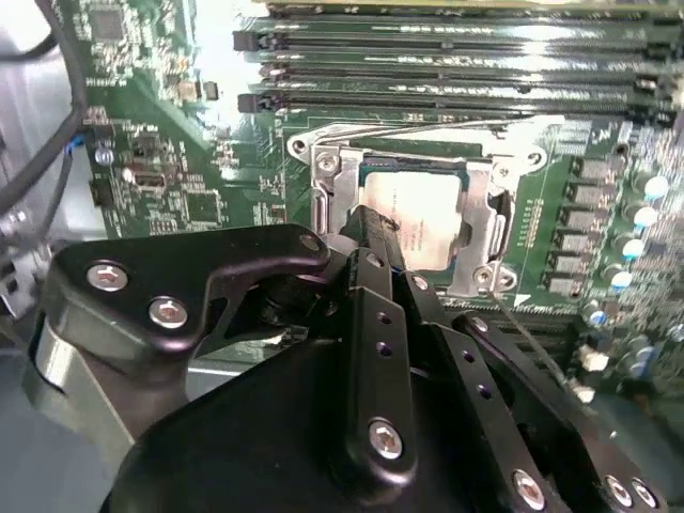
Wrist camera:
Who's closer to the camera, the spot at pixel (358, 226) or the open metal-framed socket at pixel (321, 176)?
The spot at pixel (358, 226) is nearer the lens.
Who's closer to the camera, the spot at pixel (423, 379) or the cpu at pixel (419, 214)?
The spot at pixel (423, 379) is nearer the lens.
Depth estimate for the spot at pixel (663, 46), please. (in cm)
14.3 centimetres from the camera.
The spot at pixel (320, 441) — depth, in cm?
6.6 centimetres or so.
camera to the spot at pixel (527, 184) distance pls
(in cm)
Close to 17.4 centimetres.
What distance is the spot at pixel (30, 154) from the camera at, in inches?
8.1 inches.
